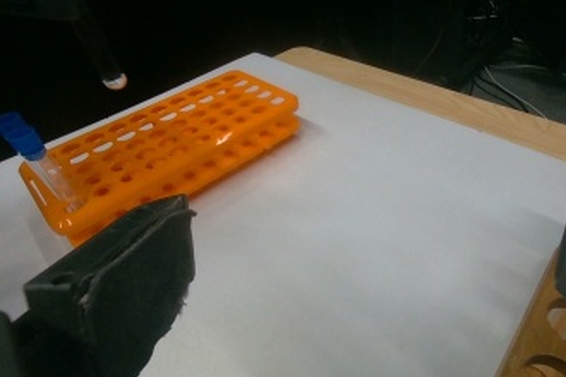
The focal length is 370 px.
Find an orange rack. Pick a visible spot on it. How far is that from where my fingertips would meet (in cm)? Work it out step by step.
Where the fingertips would meet: at (364, 209), depth: about 11.2 cm
Orange rack: at (168, 146), depth: about 34.0 cm
Ahead = object depth - fingertip depth = 34.0 - 11.2 = 22.8 cm
Right of the fingertips: about -16.1 cm
Down from the fingertips: about -4.4 cm
Straight-line distance = sqrt(ahead^2 + right^2 + down^2) = sqrt(22.8^2 + (-16.1)^2 + (-4.4)^2) = 28.3 cm
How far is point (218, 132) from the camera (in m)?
0.359
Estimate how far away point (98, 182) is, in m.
0.319
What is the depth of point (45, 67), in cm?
86.2
